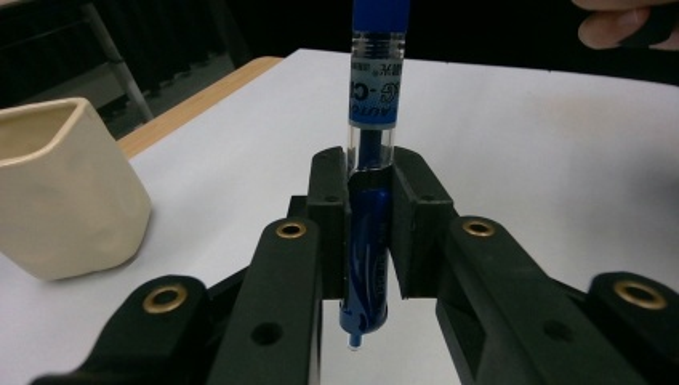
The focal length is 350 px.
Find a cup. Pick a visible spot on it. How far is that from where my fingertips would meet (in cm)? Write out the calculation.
Where the fingertips would meet: at (354, 177), depth ~ 10.8 cm
Cup: at (74, 196), depth ~ 21.8 cm
Forward = object depth - fingertip depth = 21.8 - 10.8 = 11.0 cm
Right of the fingertips ~ -17.2 cm
Down from the fingertips ~ 0.7 cm
Distance = sqrt(forward**2 + right**2 + down**2) = sqrt(11.0**2 + (-17.2)**2 + 0.7**2) = 20.4 cm
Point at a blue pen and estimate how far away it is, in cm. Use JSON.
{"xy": [380, 97], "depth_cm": 7.4}
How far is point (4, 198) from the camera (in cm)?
20.5
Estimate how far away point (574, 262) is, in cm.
22.1
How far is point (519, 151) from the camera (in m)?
0.313
